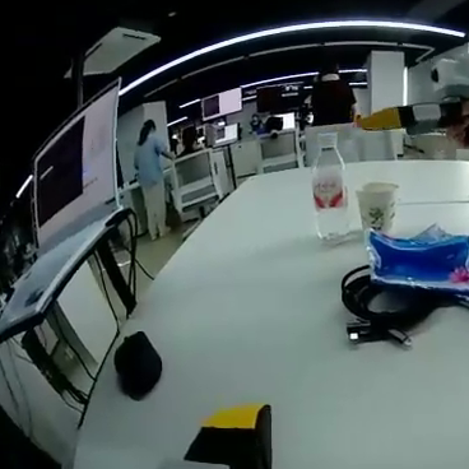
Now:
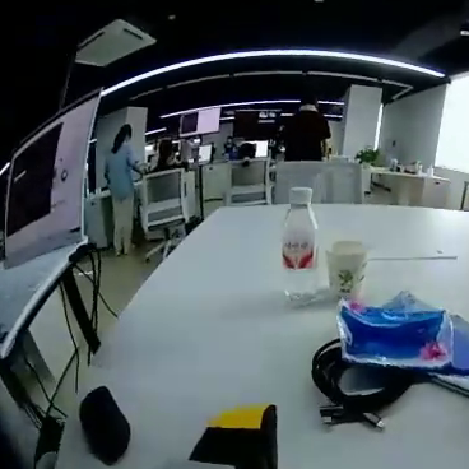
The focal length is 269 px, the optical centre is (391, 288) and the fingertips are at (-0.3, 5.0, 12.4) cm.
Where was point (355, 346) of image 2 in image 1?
[384, 269]
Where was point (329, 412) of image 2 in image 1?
[356, 329]
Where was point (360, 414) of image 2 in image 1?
[386, 332]
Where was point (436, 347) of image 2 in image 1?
[465, 272]
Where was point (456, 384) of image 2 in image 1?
out of view
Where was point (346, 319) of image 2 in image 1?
[374, 243]
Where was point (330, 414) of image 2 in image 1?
[357, 332]
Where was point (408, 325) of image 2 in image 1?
[436, 249]
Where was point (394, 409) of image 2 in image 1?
[422, 328]
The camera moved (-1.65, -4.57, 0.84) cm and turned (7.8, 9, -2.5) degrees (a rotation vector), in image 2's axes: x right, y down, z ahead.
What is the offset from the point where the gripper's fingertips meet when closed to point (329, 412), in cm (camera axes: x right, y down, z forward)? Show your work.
In image 1: (356, 329)
Lens distortion: too large to triangulate
Estimated depth ≈ 22.9 cm
Right of the camera ≈ -5.8 cm
Down from the camera ≈ 11.6 cm
Offset = (right, down, depth) - fingertips = (-5.8, 11.6, 22.9) - (-0.3, 5.0, 12.4) = (-5.5, 6.6, 10.5) cm
Between the fingers? no
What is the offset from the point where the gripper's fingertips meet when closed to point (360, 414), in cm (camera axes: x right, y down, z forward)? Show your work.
In image 1: (386, 332)
Lens distortion: too large to triangulate
Estimated depth ≈ 23.8 cm
Right of the camera ≈ -3.0 cm
Down from the camera ≈ 12.2 cm
Offset = (right, down, depth) - fingertips = (-3.0, 12.2, 23.8) - (-0.3, 5.0, 12.4) = (-2.7, 7.2, 11.4) cm
Between the fingers? no
